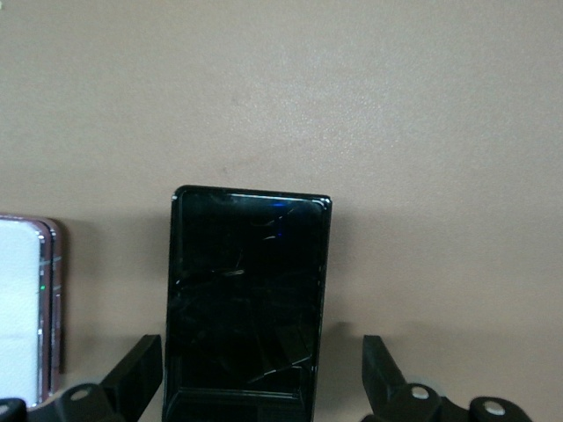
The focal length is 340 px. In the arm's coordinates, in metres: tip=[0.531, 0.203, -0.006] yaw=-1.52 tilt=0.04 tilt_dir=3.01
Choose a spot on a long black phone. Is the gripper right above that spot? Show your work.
Long black phone: pixel (247, 298)
Going straight down, the gripper lands at: (262, 343)
Gap right in the image ≈ -0.006 m
Gap up in the image ≈ 0.028 m
Image right, in the arm's axes = (cos(yaw), sin(yaw)) = (cos(-1.52), sin(-1.52)) = (0.051, -0.999)
Image up, in the arm's axes = (-sin(yaw), cos(yaw)) = (0.999, 0.051)
Move = gap right × image right + gap up × image up = -0.006 × (0.051, -0.999) + 0.028 × (0.999, 0.051) = (0.028, 0.007) m
Goal = tip + move = (0.531, 0.203) + (0.028, 0.007) = (0.559, 0.210) m
Length of the move = √(0.028² + 0.007²) = 0.029 m
Lined up (within 0.02 m)? 0.029 ≥ 0.02, so no
